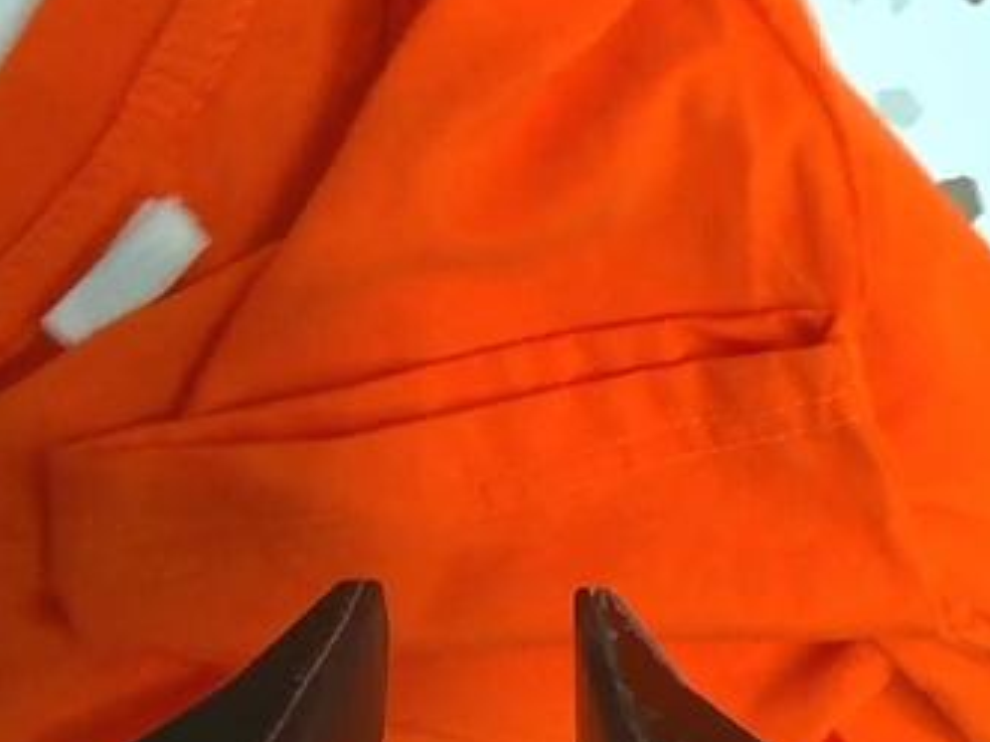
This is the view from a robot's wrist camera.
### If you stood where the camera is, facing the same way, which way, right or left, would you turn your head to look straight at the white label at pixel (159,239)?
left

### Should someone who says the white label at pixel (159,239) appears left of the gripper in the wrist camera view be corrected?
no

